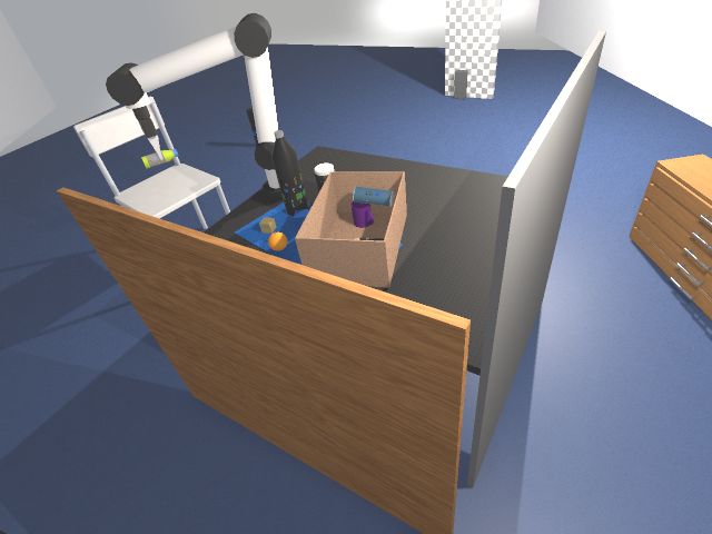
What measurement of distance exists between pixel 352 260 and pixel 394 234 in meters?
0.165

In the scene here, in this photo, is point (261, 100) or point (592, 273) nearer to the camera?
point (261, 100)

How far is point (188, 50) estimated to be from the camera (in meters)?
1.378

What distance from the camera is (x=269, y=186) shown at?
1723 millimetres

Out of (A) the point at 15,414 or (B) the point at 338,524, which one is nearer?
(B) the point at 338,524

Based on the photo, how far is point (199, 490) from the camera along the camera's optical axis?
149.0 centimetres

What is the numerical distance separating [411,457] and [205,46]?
1371mm

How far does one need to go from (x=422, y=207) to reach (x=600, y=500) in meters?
1.099

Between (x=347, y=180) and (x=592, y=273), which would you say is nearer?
(x=347, y=180)

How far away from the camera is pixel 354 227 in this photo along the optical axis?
4.889 feet

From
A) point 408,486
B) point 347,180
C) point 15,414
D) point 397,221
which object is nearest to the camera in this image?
point 408,486

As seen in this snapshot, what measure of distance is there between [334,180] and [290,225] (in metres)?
0.231

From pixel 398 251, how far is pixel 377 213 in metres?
0.235

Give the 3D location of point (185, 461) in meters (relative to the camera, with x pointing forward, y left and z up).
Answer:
(1.578, 0.638, -0.725)

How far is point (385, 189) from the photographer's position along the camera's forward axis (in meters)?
1.463

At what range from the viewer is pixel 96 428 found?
1.730m

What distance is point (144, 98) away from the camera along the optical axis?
4.844 feet

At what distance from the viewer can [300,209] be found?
158.4 cm

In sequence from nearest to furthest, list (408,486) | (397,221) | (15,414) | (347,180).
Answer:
(408,486) → (397,221) → (347,180) → (15,414)

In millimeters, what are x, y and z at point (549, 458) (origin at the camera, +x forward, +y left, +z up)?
(1427, -652, -648)

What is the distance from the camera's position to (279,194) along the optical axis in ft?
5.548

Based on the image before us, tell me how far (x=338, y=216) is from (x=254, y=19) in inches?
26.91

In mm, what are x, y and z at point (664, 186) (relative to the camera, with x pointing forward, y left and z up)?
(1896, -1386, 362)
